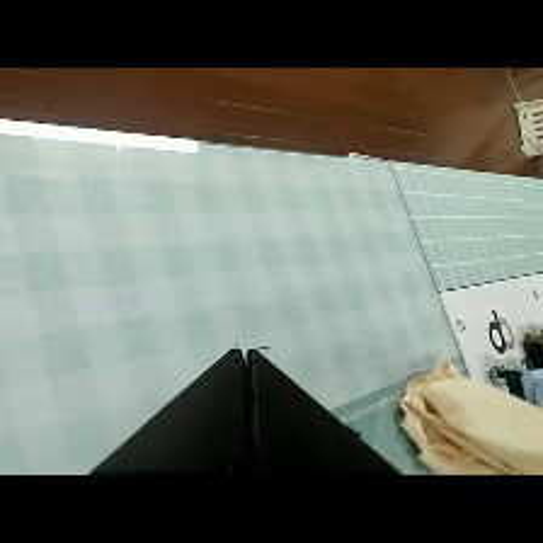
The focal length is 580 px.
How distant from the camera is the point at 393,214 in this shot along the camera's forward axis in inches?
39.67

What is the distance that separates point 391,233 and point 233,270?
1.264ft

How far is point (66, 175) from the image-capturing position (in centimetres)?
58.9

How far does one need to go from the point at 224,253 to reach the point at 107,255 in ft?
0.520

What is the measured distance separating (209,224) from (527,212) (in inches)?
42.04

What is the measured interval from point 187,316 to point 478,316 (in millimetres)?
678

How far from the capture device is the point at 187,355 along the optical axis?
0.610 m

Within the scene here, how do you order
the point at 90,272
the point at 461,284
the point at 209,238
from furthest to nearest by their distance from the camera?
the point at 461,284 → the point at 209,238 → the point at 90,272

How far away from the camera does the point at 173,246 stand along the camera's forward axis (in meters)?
0.649

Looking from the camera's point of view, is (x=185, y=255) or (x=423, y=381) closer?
(x=185, y=255)

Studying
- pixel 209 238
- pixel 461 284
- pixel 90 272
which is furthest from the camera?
pixel 461 284

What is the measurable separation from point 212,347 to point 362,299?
1.005 feet

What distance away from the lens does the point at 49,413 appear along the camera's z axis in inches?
19.39

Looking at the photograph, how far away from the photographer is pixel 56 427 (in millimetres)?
492

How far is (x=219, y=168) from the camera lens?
748mm

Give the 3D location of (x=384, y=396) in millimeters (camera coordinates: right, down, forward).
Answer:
(183, 162, 815)

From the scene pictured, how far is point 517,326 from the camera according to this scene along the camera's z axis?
3.917 ft

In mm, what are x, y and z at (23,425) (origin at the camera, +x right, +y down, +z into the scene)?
(-187, 118, 474)

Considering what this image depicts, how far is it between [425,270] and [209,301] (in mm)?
503

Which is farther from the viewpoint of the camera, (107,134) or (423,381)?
(423,381)

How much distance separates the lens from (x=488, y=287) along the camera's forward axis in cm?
116.4

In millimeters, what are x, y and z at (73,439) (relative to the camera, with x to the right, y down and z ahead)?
(-153, 137, 499)

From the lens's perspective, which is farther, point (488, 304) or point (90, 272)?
point (488, 304)
